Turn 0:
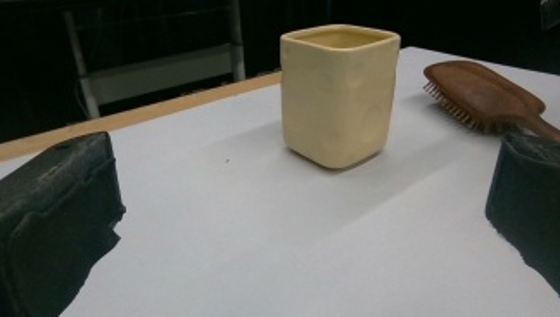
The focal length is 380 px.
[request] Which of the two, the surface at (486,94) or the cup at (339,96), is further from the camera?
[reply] The surface at (486,94)
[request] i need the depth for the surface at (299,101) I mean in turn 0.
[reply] Approximately 32.7 centimetres
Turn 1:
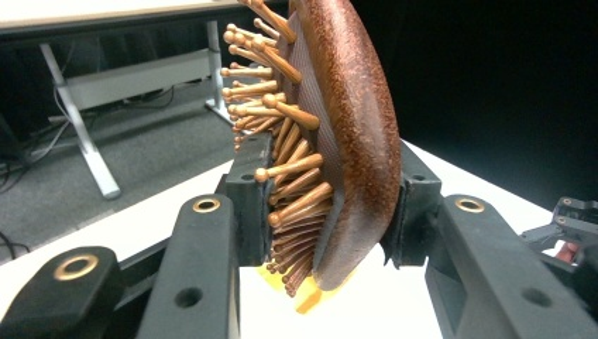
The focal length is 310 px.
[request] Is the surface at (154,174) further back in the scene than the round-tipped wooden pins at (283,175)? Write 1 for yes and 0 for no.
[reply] 1
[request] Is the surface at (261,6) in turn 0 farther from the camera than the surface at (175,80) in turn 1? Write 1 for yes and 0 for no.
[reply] 1
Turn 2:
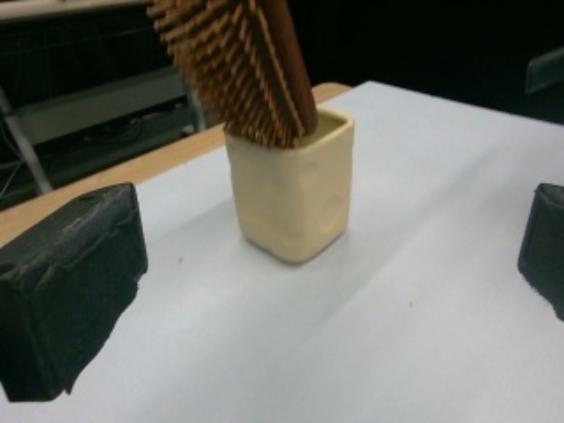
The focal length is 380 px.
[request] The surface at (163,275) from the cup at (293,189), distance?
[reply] Approximately 14.0 centimetres
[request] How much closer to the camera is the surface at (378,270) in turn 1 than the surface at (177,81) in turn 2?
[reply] 150.1 centimetres
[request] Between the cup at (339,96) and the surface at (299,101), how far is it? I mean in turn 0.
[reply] Approximately 4.2 centimetres
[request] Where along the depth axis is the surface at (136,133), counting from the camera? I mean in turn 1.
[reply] Approximately 176.0 centimetres
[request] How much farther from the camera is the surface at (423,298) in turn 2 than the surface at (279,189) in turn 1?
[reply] 20.1 centimetres
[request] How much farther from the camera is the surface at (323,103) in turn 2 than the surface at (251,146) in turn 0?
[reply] 24.8 centimetres
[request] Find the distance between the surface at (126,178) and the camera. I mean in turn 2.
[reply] Approximately 49.4 centimetres
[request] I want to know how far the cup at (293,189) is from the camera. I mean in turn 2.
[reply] Approximately 27.6 centimetres
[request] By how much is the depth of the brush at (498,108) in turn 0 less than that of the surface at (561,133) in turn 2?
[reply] 13.9 centimetres
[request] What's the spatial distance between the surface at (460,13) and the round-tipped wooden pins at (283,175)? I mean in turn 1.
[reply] Approximately 75.9 centimetres
